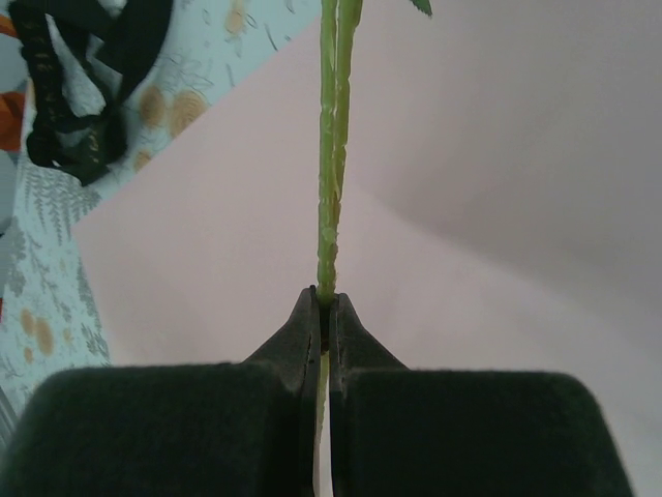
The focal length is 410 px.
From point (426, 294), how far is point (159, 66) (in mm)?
221

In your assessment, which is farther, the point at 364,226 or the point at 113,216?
the point at 113,216

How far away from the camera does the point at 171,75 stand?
25.4 cm

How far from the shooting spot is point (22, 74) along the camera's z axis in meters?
0.42

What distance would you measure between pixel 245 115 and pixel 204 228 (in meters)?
0.07

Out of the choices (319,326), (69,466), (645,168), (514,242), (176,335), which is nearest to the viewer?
(69,466)

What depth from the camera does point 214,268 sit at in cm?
24.9

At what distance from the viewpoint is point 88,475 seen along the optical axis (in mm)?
29

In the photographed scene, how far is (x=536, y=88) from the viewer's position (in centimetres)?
14.2

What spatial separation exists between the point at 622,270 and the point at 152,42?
0.908 ft

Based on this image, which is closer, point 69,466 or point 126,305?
point 69,466

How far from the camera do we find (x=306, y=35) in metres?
0.20

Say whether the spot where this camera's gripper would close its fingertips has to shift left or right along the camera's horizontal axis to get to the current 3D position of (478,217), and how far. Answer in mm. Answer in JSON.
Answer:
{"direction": "right", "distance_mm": 58}

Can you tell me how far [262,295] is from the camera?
228mm

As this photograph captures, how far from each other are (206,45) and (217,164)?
6.9cm

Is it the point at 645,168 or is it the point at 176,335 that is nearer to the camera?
the point at 645,168

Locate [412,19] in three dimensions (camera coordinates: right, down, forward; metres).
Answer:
(0.032, -0.093, 0.165)

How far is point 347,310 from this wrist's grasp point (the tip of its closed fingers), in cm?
3.0

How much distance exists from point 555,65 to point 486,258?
0.07m

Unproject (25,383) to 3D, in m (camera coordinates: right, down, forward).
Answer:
(-0.343, 0.152, 0.448)

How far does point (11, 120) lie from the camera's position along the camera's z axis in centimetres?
43.4

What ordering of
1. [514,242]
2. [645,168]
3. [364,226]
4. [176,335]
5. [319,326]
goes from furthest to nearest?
[176,335]
[364,226]
[514,242]
[645,168]
[319,326]

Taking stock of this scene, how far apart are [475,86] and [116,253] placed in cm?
28.0

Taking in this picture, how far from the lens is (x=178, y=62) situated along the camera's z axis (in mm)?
249

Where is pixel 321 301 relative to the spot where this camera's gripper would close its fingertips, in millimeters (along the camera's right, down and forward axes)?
(-2, -2, -24)

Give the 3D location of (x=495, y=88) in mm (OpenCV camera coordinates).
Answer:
(60, -58, 149)

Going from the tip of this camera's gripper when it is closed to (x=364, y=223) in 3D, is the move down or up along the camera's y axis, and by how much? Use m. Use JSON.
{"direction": "up", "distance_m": 0.030}
